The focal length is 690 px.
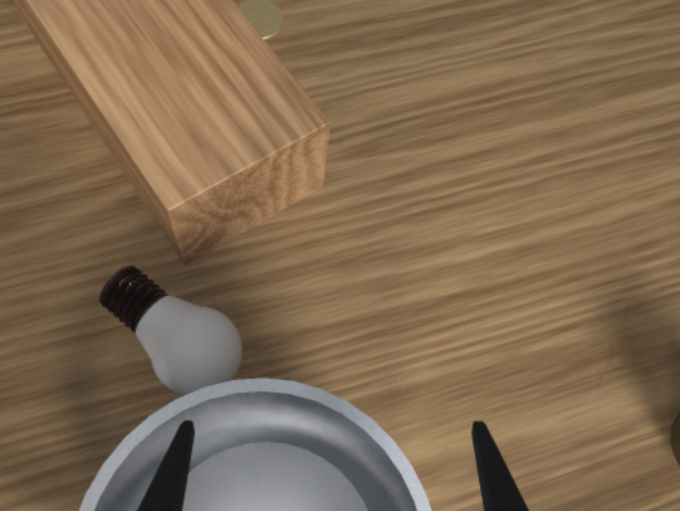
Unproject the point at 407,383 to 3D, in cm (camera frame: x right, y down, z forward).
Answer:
(2.3, 4.4, 23.5)

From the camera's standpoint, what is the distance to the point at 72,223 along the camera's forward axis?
0.249m

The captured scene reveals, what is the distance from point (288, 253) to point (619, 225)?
128 mm

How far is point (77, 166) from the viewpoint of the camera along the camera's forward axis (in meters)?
0.258

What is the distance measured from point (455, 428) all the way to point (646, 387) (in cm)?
7.1

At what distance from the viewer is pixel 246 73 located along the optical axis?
229 millimetres

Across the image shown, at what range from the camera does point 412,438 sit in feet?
0.746

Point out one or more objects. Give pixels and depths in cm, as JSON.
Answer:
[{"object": "block", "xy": [177, 92], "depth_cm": 22.4}, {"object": "coin", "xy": [263, 16], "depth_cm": 29.2}, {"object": "mug", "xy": [249, 488], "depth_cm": 21.3}, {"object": "bulb", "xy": [175, 332], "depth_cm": 20.7}]

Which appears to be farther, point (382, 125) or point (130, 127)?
point (382, 125)

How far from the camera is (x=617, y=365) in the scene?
0.244m

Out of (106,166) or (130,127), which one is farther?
(106,166)

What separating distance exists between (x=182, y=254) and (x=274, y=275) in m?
0.033

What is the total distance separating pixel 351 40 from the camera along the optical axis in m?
0.293

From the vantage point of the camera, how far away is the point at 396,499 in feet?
0.538

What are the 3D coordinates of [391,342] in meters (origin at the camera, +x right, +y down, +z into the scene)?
(0.018, 0.031, 0.240)

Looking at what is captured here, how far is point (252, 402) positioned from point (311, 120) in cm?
10.0

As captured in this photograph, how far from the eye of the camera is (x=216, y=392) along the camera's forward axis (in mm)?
153
